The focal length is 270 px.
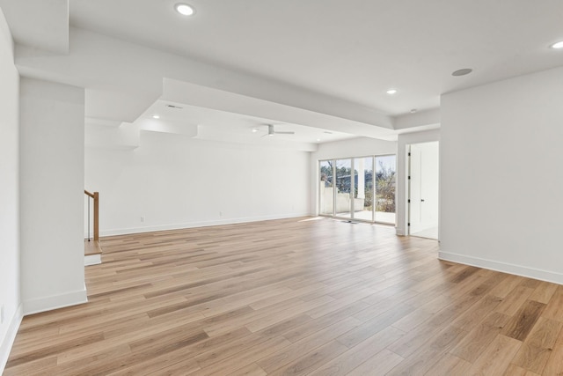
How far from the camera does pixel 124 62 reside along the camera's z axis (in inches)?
116

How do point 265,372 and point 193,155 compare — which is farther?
point 193,155

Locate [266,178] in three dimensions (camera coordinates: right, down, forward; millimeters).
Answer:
(-549, -345, 9594)

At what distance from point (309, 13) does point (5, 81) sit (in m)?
2.53

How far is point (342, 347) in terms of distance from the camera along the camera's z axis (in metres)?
2.13

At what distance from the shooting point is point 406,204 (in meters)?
6.64

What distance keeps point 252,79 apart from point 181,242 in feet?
12.6

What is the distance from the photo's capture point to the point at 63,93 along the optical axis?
285 cm

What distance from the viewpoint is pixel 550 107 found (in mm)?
3543

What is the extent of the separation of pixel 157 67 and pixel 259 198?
6523 mm

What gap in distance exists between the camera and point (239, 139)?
327 inches

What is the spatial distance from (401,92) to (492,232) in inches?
101

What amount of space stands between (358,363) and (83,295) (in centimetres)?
289

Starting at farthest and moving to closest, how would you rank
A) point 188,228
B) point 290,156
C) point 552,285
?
1. point 290,156
2. point 188,228
3. point 552,285

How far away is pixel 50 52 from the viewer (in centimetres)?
258

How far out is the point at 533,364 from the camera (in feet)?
6.36

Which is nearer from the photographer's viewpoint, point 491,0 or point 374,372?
point 374,372

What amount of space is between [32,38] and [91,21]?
19.9 inches

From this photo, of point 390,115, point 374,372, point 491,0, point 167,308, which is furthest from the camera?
point 390,115

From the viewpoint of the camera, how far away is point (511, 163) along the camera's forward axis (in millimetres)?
3848

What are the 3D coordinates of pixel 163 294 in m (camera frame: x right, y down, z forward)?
(-1.39, 1.25, 3.15)

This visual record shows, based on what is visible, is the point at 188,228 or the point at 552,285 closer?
the point at 552,285

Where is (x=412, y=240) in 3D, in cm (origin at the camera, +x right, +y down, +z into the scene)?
(294, 119, 606)
